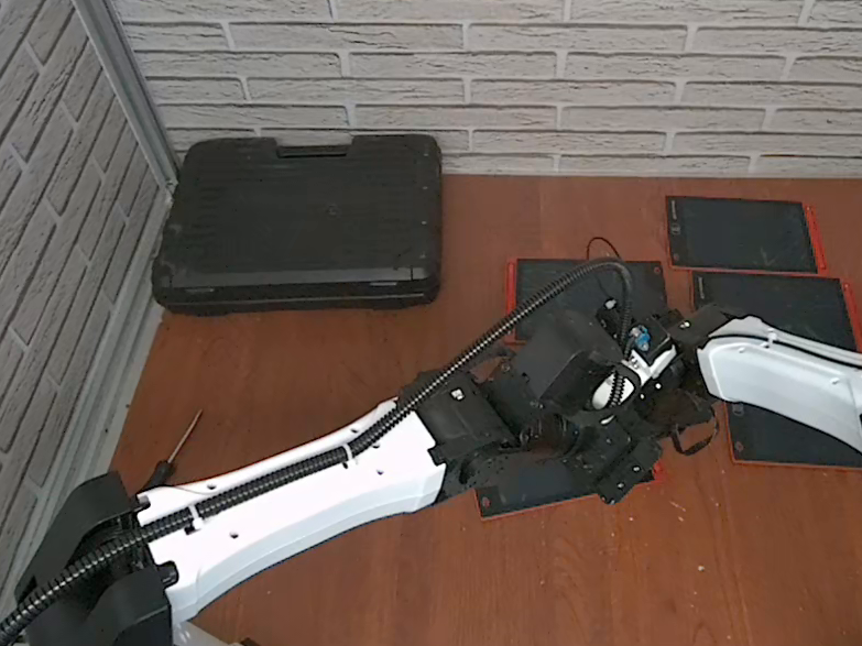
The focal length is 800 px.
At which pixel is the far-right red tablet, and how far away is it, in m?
(744, 233), 1.161 m
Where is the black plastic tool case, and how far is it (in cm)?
(250, 223), 106.9 cm
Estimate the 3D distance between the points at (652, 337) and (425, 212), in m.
0.522
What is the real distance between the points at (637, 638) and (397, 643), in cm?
24.6
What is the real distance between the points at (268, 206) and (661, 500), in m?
0.648
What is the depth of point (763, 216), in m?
1.192
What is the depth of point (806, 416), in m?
0.604
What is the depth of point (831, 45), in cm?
109.6
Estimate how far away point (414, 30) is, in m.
1.077
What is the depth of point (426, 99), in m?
1.166
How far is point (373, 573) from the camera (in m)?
0.861
